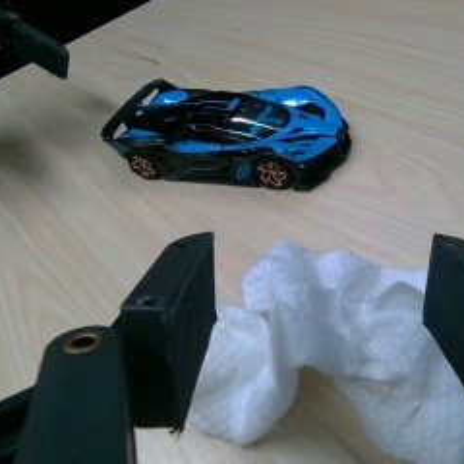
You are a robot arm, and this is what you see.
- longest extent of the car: 15 cm
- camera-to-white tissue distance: 14 cm
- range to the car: 23 cm
